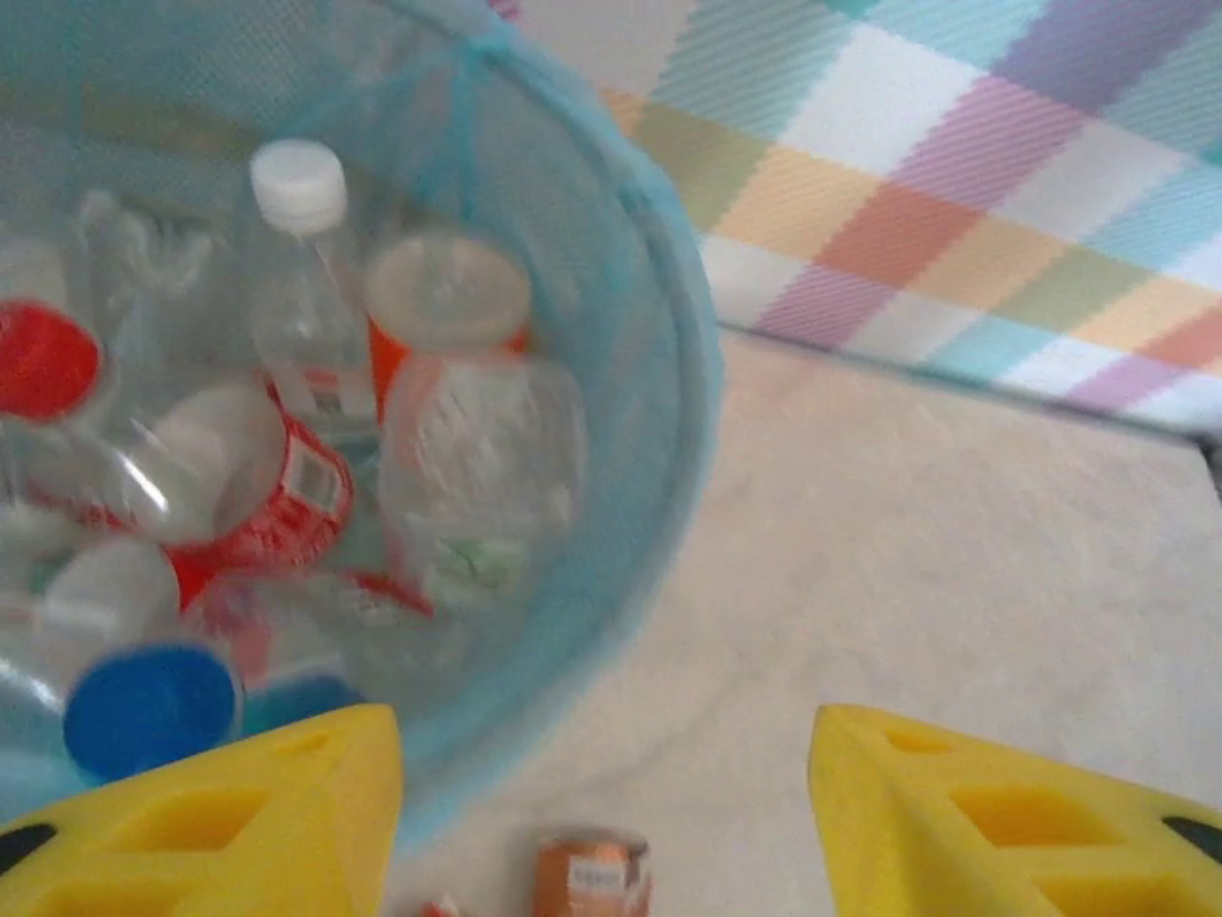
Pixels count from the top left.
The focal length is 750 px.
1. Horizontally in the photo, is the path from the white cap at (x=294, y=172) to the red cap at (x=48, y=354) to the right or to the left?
Left
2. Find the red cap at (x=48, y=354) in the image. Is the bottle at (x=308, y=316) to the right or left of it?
Right
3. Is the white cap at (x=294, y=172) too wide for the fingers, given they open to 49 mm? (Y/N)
N
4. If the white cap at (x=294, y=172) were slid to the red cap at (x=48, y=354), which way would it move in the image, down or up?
Down
